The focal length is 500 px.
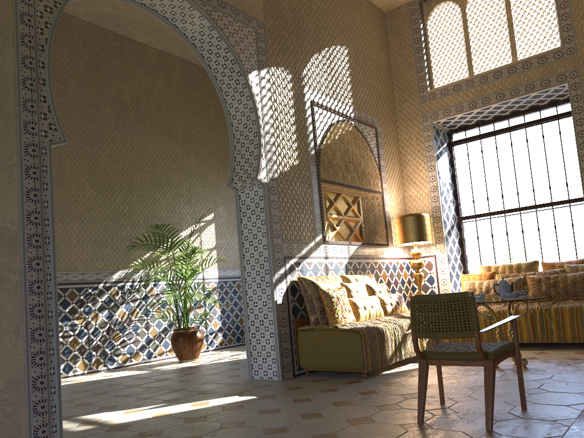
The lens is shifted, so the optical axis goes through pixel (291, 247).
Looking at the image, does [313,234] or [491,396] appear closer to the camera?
[491,396]

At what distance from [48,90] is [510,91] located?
8948 mm

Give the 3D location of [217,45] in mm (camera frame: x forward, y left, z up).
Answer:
(7893, 1172, 3147)

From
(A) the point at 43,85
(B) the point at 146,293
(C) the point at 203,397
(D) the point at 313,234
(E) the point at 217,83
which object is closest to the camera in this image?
(A) the point at 43,85

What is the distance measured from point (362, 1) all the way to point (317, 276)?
6.85 m

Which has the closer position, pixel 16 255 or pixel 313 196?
pixel 16 255

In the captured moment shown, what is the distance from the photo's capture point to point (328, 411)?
5566 millimetres

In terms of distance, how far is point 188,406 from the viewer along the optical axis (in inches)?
253

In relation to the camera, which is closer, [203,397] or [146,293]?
[203,397]

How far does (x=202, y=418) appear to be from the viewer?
5729 millimetres

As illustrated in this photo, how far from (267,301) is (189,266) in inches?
145

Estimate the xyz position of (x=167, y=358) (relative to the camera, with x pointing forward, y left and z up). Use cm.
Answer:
(1228, 302, -270)

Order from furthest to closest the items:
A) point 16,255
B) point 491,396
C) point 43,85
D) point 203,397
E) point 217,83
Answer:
point 217,83
point 203,397
point 43,85
point 16,255
point 491,396

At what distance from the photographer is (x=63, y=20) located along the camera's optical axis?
11231 millimetres

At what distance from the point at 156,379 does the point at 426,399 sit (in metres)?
5.22

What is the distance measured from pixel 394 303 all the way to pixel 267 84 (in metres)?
4.48

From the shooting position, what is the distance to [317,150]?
9312 mm

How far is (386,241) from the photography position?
11009mm

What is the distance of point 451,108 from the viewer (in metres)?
11.3

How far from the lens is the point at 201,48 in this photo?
26.3 feet

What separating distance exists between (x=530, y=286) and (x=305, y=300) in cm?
446

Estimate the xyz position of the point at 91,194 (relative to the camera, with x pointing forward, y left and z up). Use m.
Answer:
(11.23, 4.46, 1.17)

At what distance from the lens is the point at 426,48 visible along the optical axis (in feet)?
39.1
